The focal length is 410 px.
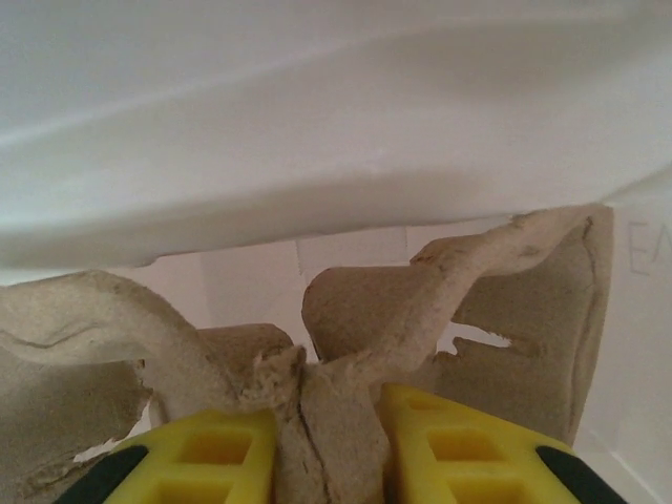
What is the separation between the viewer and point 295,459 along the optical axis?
0.199 ft

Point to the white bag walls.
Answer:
(315, 126)

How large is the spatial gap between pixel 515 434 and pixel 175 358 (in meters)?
0.057

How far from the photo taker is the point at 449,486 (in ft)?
0.182

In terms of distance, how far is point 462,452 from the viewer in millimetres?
71

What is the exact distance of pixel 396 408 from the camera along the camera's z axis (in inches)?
3.02

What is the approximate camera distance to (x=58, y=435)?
10.3cm

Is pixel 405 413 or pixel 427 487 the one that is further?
pixel 405 413

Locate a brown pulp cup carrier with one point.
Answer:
[357, 347]

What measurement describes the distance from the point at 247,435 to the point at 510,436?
44 mm

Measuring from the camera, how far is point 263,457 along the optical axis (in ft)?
0.201

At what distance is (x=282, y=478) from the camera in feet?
0.209

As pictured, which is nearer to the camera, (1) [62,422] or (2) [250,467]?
(2) [250,467]

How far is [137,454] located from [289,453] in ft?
0.076

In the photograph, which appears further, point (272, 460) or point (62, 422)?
point (62, 422)

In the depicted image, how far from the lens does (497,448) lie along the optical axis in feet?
0.213

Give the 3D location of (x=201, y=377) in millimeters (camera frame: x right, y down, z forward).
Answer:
(-21, 20, 63)

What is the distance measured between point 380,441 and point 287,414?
15 millimetres

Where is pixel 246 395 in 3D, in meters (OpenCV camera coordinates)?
(-0.014, 0.022, 0.063)
